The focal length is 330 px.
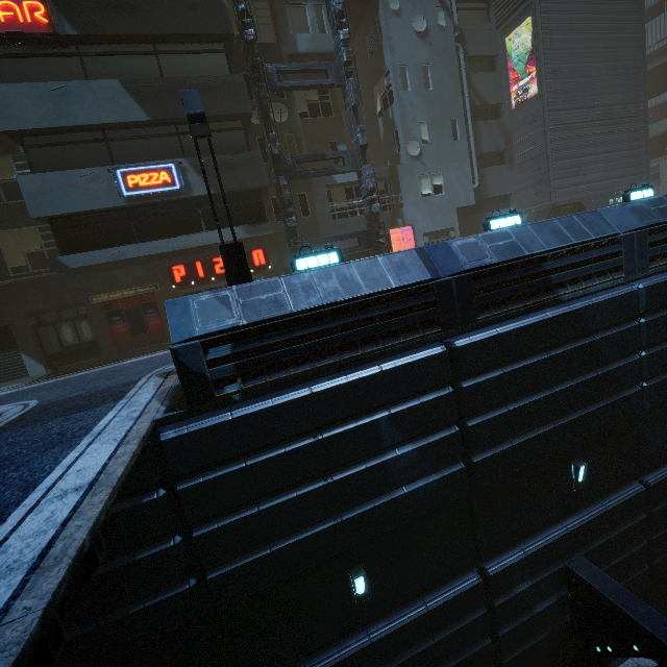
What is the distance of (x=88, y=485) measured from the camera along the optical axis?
4125mm

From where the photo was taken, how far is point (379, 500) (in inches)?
280

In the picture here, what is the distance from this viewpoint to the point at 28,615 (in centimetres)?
233

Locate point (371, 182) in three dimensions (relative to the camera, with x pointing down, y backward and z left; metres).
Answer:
(-7.72, -17.09, -1.95)

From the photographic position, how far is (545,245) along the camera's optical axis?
8438 mm

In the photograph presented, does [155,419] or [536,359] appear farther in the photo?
[536,359]

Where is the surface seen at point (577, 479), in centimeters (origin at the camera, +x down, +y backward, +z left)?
(398, -906, -664)

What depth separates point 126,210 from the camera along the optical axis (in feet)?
44.2

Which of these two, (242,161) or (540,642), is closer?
(540,642)

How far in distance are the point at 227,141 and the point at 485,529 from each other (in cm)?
1678

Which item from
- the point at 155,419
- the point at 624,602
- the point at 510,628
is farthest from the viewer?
the point at 510,628

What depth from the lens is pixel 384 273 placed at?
24.1 ft

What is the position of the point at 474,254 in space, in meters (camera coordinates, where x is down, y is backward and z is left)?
(-1.88, -7.96, -3.37)

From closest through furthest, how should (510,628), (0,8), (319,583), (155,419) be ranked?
(155,419)
(319,583)
(510,628)
(0,8)

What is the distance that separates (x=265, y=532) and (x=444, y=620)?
5.32m

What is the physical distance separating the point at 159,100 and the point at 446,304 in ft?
45.6

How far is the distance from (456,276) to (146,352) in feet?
44.8

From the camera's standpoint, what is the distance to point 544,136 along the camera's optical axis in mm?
21172

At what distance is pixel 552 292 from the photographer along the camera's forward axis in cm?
852

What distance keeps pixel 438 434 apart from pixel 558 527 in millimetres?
5214

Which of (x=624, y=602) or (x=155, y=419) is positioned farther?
(x=624, y=602)

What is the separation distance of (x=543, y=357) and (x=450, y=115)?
1876 cm

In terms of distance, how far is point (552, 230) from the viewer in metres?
8.75
